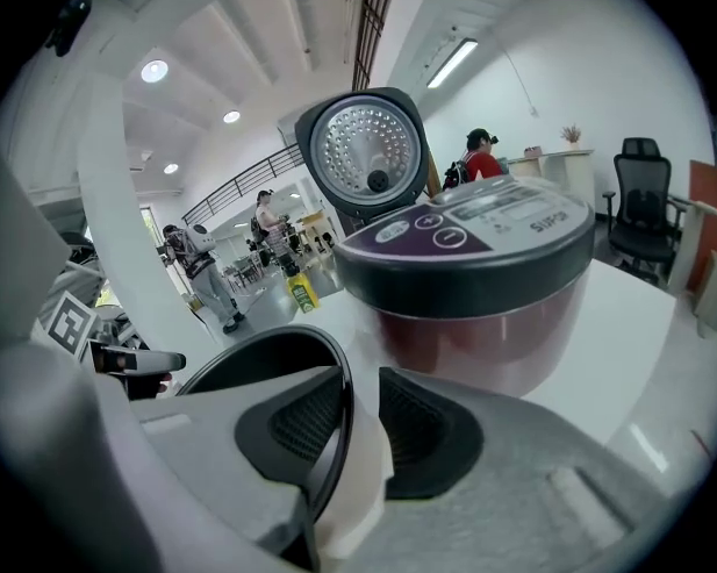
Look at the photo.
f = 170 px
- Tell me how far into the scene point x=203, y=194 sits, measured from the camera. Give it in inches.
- approx. 169.3 inches
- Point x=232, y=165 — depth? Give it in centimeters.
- approx. 417.5 centimeters
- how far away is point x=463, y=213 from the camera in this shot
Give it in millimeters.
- approx. 84 millimeters
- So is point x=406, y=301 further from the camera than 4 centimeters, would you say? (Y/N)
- Y
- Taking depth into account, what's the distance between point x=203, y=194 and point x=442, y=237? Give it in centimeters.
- approx. 736.5 centimeters
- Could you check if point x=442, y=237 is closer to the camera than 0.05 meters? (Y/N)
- N
